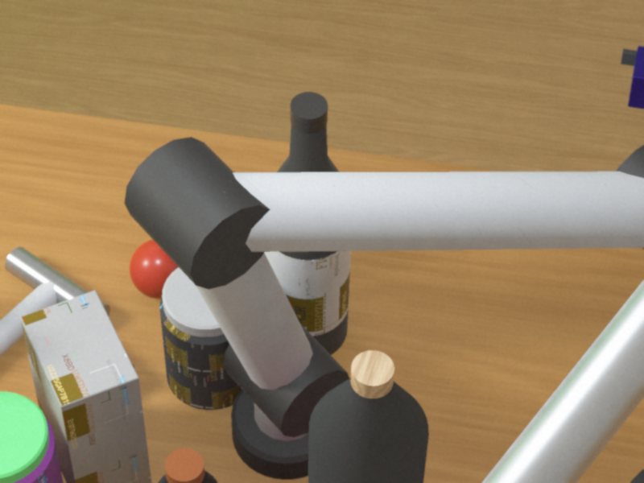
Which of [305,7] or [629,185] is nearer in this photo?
[629,185]

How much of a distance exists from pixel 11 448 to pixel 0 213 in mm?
383

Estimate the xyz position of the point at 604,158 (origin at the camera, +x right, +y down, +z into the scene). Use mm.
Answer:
(478, -139, 2910)

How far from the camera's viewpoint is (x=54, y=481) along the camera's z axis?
140.3 cm

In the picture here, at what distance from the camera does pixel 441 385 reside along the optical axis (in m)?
1.567

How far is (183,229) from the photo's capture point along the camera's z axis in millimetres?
1178

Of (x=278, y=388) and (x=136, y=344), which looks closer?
(x=278, y=388)

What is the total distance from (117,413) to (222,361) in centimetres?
13.4

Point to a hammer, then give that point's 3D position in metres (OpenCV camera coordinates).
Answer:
(42,295), at (-0.259, 0.049, 1.593)

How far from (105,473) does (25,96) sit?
1642mm

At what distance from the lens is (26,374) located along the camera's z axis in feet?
5.144

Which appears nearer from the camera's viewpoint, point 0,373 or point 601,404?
point 601,404

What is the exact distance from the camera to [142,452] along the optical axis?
1.441 metres

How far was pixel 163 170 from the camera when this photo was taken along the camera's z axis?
3.928 ft

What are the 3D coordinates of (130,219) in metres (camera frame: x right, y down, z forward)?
(-0.188, -0.022, 1.684)

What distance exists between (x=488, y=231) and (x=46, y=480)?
425mm

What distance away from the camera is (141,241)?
5.469 feet

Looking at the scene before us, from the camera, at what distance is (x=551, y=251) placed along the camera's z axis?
5.466ft
